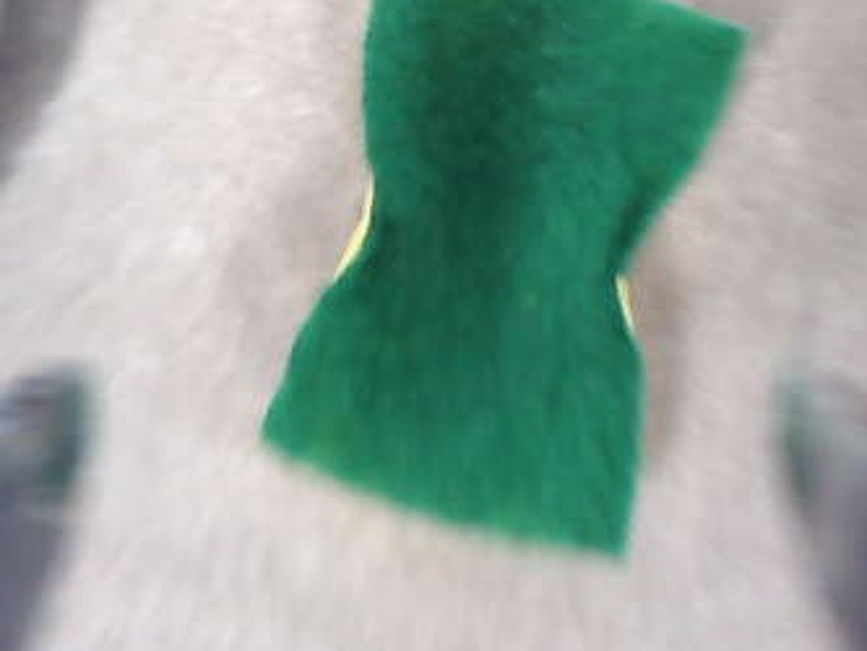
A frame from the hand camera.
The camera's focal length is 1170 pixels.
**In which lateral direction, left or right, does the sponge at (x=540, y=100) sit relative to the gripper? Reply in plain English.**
Pretty sure it's right.

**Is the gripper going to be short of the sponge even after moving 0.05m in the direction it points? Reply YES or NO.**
YES.

